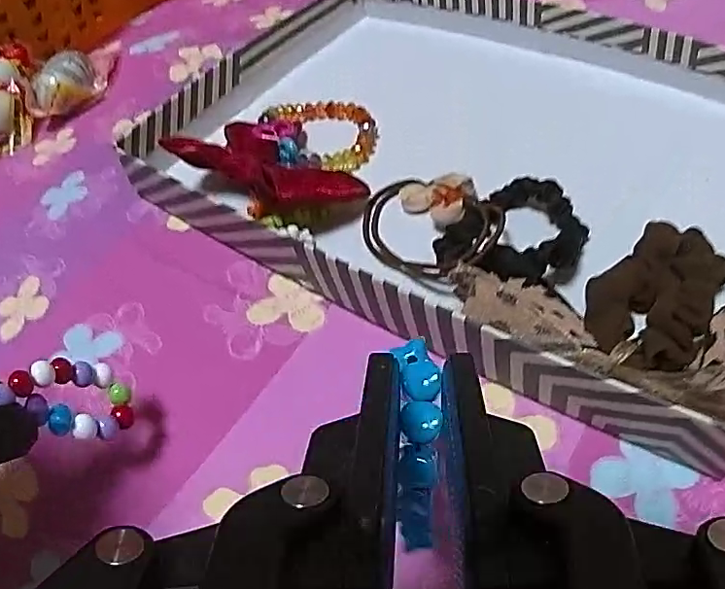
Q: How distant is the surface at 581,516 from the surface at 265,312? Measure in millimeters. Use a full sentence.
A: The straight-line distance between the surface at 265,312 and the surface at 581,516 is 205 mm.
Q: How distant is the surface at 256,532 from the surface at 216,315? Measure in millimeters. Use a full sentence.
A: The straight-line distance between the surface at 216,315 and the surface at 256,532 is 202 mm.
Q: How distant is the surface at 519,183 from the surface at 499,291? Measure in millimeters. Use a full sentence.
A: The straight-line distance between the surface at 499,291 and the surface at 519,183 is 76 mm.
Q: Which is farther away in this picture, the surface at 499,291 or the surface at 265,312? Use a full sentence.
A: Between the surface at 499,291 and the surface at 265,312, the one lying at greater depth is the surface at 265,312.
